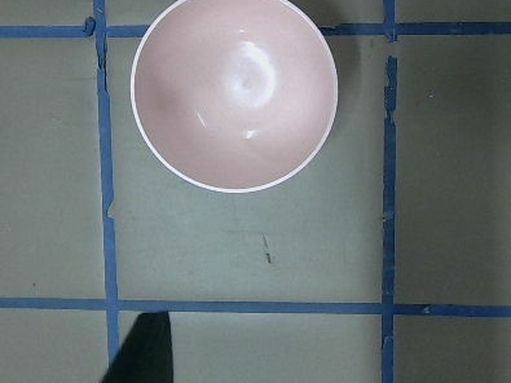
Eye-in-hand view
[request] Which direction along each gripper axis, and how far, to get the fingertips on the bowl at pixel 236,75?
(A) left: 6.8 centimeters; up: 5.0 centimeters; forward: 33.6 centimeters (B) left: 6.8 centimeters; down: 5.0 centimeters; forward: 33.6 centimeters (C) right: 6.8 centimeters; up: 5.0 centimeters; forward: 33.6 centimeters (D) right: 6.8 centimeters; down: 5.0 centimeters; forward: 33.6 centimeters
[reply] A
